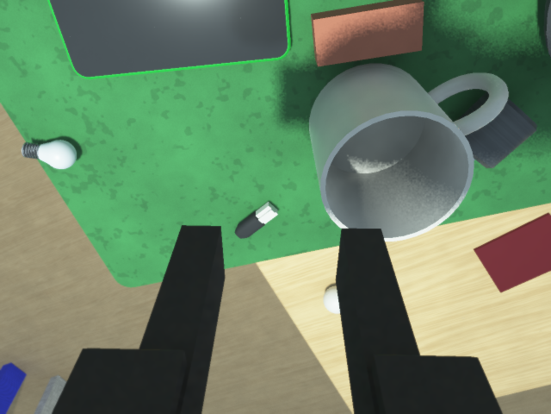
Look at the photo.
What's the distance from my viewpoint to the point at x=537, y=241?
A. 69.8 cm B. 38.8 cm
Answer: B
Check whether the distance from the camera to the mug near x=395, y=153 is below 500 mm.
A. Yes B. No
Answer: A
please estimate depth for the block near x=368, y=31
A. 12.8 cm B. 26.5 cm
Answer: B
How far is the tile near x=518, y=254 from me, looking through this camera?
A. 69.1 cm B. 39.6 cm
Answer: B
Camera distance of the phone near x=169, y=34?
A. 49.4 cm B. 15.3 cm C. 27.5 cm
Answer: C
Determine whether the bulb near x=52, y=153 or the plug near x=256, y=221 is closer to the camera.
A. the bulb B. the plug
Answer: A
